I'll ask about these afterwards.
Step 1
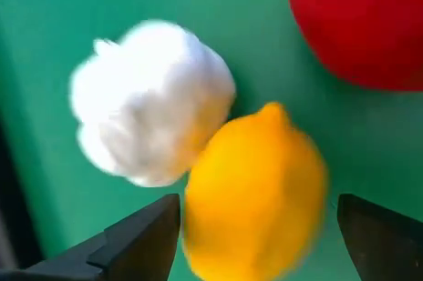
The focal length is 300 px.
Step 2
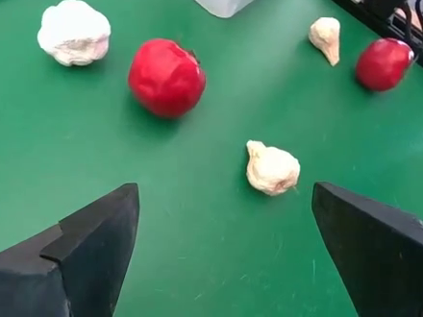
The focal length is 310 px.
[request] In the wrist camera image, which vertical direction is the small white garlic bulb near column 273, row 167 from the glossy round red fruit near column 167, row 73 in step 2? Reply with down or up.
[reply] down
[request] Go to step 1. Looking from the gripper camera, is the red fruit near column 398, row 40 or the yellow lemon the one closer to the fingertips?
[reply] yellow lemon
